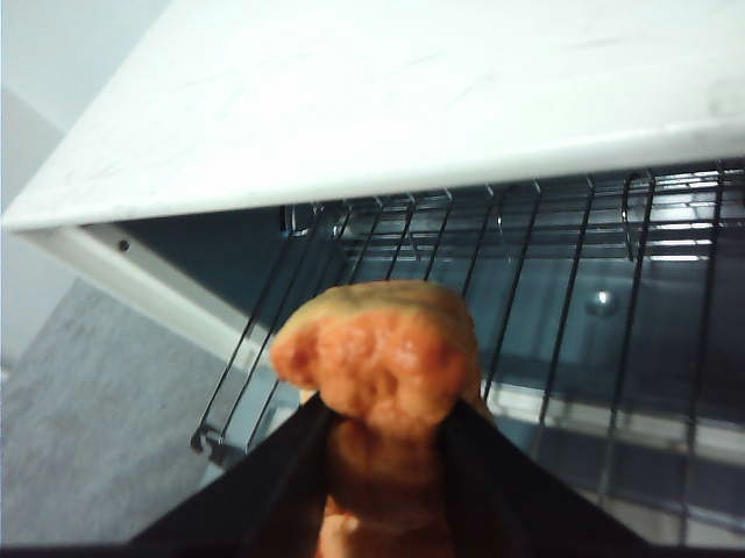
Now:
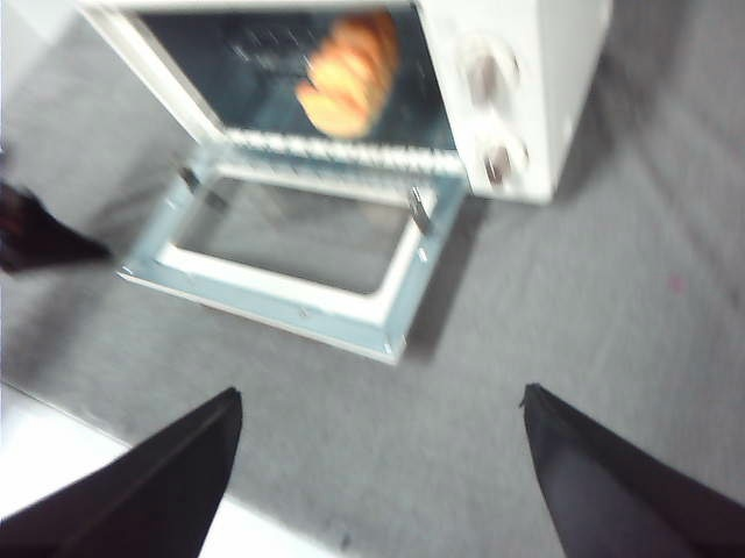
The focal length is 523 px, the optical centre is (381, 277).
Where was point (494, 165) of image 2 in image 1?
out of view
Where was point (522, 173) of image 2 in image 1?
out of view
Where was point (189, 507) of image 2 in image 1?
on the gripper
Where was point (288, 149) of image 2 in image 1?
hidden
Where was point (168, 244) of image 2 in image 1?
out of view
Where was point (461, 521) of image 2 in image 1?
out of view
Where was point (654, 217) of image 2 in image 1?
out of view
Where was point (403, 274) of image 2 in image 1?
out of view
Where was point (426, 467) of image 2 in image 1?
out of view
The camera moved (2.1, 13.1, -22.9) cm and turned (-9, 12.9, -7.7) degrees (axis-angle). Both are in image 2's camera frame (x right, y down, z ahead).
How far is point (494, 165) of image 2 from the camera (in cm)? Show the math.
Same point in image 1: out of view, so can't triangulate
Depth by eye ≈ 36.4 cm
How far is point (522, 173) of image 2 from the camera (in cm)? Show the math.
Same point in image 1: out of view, so can't triangulate
Depth by eye ≈ 38.5 cm
